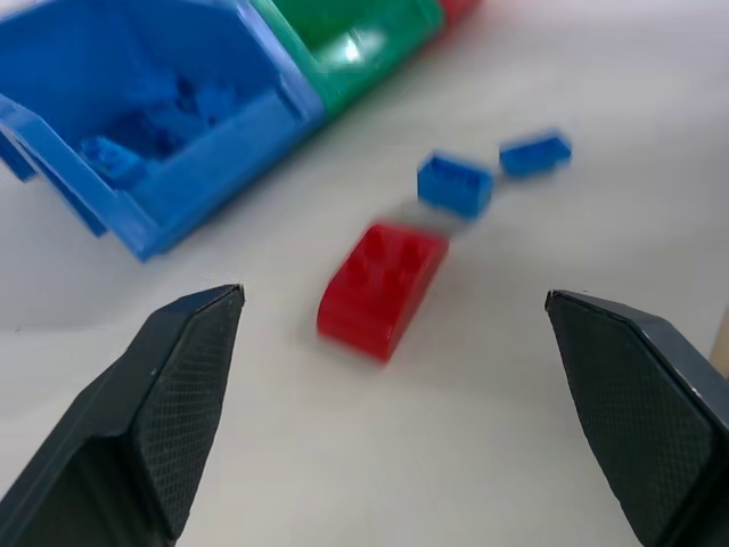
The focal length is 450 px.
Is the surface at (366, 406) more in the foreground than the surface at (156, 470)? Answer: no
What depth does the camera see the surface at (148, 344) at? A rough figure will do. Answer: 7 cm
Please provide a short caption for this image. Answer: Robot gripper above toy bricks
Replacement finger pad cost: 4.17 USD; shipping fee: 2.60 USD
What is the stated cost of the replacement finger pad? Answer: 4.17 USD
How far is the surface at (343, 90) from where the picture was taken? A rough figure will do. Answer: 25 cm
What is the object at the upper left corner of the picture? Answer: A blue plastic bin
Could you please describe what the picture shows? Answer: Two dark gripper fingers are positioned over a white surface holding a red toy brick and two smaller blue ones, with blue and green plastic bins at the upper left.
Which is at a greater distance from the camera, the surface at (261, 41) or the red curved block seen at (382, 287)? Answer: the surface at (261, 41)
